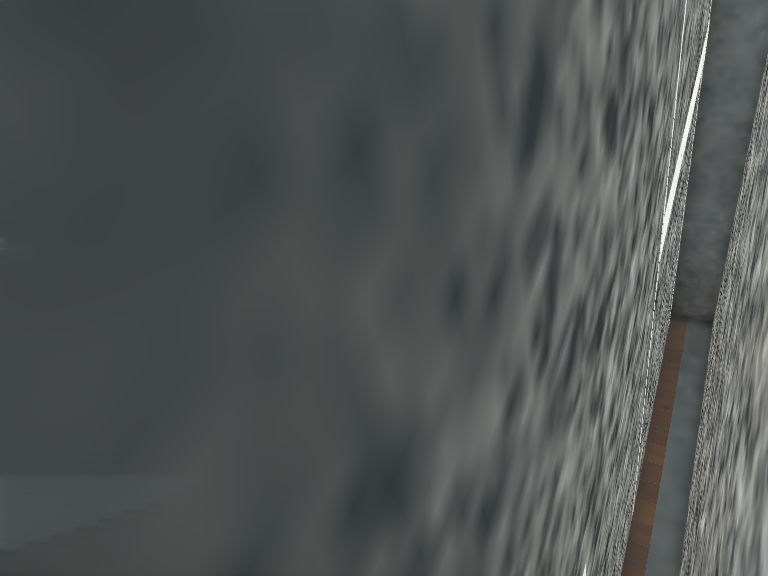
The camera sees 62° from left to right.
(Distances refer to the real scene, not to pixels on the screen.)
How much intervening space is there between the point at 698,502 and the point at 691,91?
0.746m

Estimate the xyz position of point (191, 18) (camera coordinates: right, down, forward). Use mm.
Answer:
(-23, -32, 75)

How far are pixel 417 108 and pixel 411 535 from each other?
110 millimetres

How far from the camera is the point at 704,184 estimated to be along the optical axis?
1630 mm

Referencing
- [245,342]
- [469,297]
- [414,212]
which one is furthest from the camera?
[469,297]

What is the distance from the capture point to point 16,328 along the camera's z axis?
62 millimetres

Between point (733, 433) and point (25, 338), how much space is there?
80.4 centimetres

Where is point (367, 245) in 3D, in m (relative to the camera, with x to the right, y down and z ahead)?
(-0.003, -0.008, 0.123)

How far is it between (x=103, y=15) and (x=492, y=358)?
172 mm

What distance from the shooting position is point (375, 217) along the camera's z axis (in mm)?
125

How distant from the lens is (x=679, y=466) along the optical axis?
1.646m

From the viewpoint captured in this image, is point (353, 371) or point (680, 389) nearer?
point (353, 371)

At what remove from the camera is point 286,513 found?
0.365 ft

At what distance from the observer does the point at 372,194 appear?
12.2cm

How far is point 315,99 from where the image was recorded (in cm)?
10.1

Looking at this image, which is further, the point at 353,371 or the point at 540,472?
the point at 540,472

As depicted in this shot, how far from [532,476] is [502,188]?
17.3 centimetres

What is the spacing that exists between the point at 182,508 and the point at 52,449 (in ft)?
0.081

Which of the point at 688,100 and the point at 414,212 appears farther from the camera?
the point at 688,100

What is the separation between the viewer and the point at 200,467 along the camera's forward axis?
8.9 cm

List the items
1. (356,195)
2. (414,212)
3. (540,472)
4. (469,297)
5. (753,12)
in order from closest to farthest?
(356,195) → (414,212) → (469,297) → (540,472) → (753,12)

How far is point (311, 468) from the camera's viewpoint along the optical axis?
11.7 cm

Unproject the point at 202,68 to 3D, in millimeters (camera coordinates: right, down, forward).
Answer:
(-22, -27, 78)
